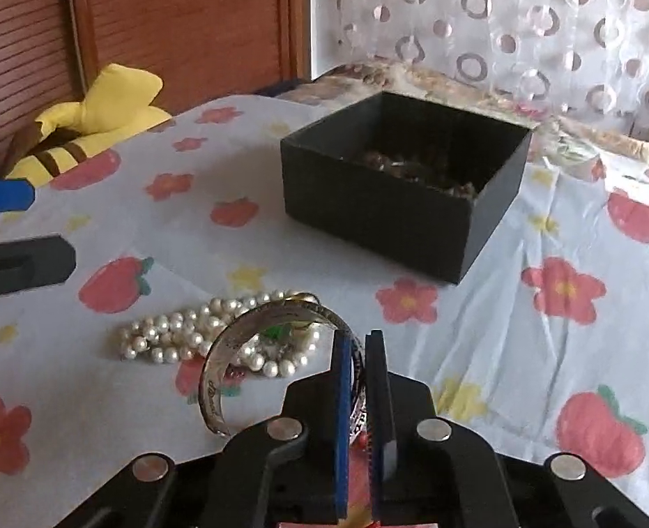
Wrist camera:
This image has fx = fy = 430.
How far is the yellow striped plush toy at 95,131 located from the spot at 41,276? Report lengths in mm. Looks like 620 mm.
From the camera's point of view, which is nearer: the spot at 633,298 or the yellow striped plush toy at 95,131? The spot at 633,298, it seems.
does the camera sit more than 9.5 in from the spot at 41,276 nope
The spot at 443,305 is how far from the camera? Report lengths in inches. Approximately 8.8 in.
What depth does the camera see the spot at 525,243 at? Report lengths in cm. The depth is 26.1 cm.
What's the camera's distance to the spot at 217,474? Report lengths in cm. 7.0 cm from the camera.
